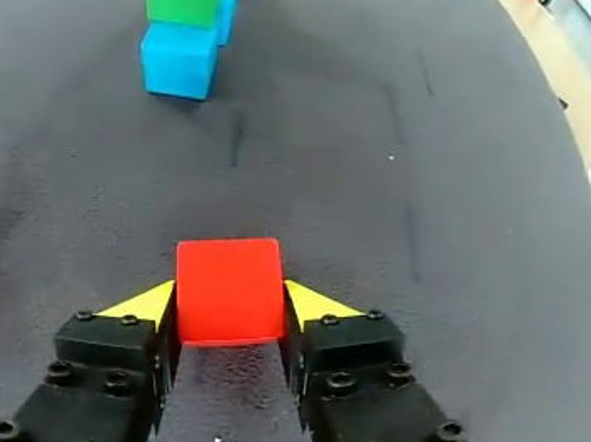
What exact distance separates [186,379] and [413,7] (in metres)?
0.304

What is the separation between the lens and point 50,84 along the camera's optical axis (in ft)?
0.449

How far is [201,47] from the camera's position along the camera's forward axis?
130mm

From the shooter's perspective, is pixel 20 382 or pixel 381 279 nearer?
pixel 20 382

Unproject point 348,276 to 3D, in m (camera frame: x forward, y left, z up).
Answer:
(0.142, -0.021, -0.023)

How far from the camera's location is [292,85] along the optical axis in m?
0.174

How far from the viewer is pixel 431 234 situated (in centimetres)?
16.0

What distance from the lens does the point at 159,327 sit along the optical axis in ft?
0.251

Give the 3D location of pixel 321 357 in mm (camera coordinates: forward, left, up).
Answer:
(70, -6, -29)

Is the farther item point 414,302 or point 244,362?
point 414,302

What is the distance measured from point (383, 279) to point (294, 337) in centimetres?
7.0

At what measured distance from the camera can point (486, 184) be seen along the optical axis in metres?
0.184

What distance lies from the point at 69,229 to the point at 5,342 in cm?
5.4

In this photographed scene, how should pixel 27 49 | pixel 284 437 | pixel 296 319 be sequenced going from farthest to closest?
pixel 27 49, pixel 284 437, pixel 296 319

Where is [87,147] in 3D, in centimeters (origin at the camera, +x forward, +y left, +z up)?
(13.1, 8.9, 2.9)

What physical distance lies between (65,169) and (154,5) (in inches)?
3.20

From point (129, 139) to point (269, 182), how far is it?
0.064 meters

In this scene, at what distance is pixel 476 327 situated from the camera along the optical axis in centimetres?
14.7

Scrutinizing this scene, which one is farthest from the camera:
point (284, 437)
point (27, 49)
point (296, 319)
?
point (27, 49)

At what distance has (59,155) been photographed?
12.6 cm

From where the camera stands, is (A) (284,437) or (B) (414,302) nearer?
(A) (284,437)

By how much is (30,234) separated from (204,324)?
0.083 metres

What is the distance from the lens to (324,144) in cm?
16.4
